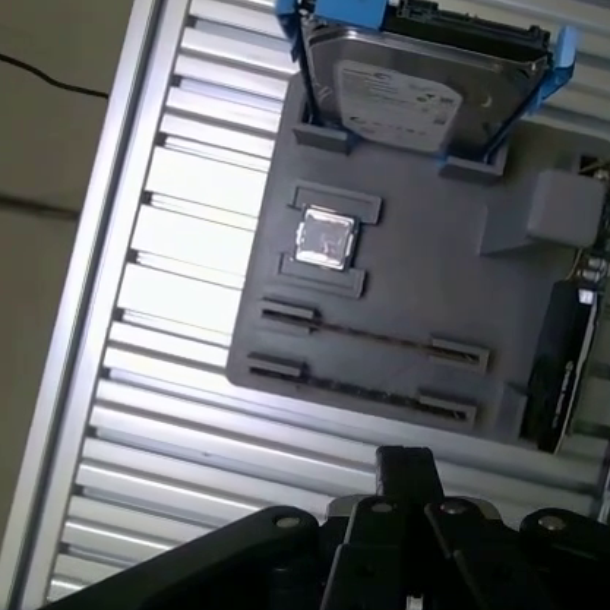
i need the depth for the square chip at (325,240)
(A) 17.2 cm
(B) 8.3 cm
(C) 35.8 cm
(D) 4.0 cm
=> C
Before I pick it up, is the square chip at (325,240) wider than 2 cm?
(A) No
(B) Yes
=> B
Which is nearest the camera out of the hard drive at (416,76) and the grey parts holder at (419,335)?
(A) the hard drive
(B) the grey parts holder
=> A
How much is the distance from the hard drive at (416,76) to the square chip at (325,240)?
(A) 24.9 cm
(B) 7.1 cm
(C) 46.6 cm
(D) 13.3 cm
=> D
